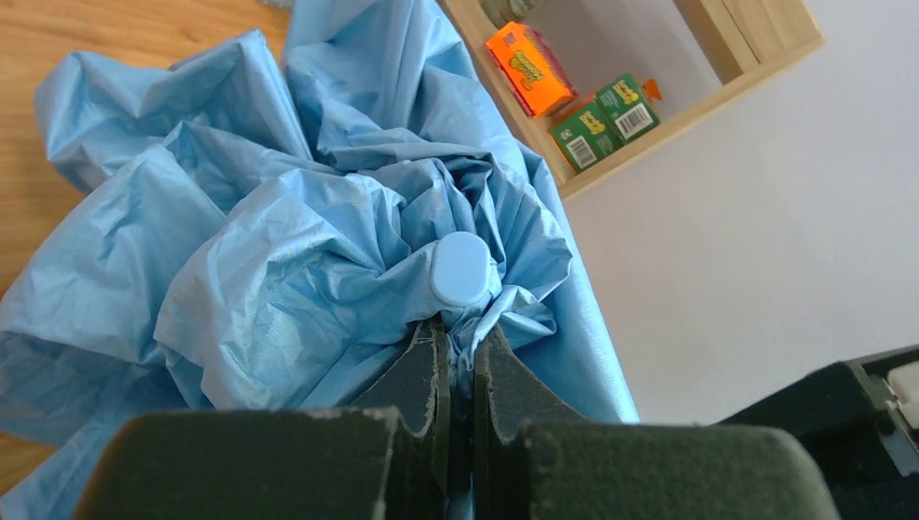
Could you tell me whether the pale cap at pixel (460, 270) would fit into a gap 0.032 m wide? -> yes
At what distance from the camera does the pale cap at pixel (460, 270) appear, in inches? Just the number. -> 4.8
